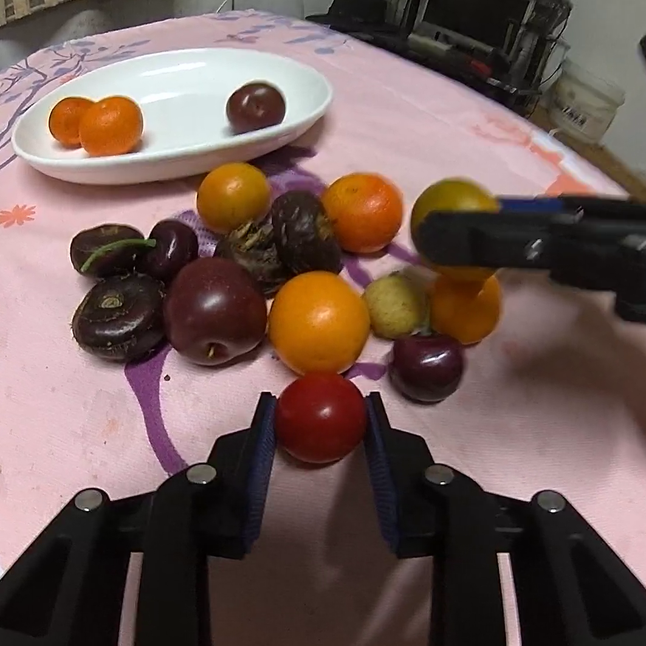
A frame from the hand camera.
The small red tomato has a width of 0.03 meters.
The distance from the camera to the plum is 0.21 meters.
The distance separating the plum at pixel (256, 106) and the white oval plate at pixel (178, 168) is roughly 0.07 meters.
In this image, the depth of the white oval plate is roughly 0.18 meters.
